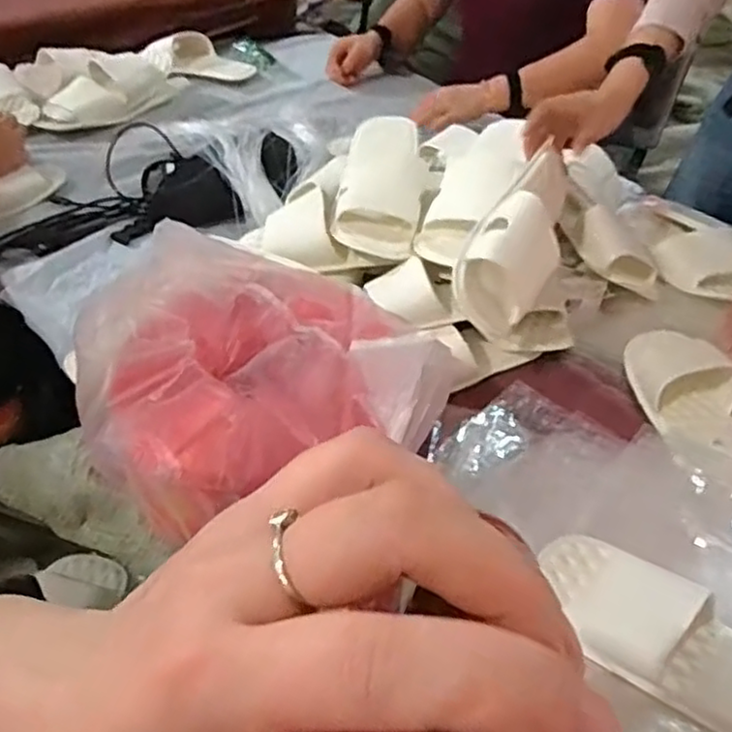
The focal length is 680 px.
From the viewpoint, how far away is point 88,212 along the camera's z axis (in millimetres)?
1001

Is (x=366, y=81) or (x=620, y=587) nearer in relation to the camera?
(x=620, y=587)

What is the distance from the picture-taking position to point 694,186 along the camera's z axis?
4.207 feet

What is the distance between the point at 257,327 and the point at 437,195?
0.368 metres

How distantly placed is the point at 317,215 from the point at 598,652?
593 millimetres

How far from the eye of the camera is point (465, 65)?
156.6 cm

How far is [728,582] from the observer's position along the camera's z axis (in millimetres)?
581

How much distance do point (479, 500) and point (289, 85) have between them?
43.56 inches

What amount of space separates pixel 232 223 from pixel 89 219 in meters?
0.208

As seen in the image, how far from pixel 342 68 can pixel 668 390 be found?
1.014 m

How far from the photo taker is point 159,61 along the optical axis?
1412mm

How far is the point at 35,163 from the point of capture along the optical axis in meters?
1.078

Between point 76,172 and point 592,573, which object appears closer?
point 592,573

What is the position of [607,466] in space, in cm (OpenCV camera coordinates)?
(23.9, 10.1, 68.0)

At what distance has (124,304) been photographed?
613 millimetres

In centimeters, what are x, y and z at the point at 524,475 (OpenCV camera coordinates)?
(15.8, 11.2, 68.1)

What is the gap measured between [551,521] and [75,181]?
0.931 metres

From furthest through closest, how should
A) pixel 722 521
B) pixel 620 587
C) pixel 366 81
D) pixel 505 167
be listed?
1. pixel 366 81
2. pixel 505 167
3. pixel 722 521
4. pixel 620 587

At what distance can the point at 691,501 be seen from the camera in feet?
2.073

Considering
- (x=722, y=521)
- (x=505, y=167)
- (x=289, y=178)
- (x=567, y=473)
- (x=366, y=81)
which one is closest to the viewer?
(x=722, y=521)

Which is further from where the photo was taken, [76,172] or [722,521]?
[76,172]

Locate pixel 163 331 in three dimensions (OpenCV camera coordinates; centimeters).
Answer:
(-18.3, -3.0, 60.4)

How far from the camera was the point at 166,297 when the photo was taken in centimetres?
61.3
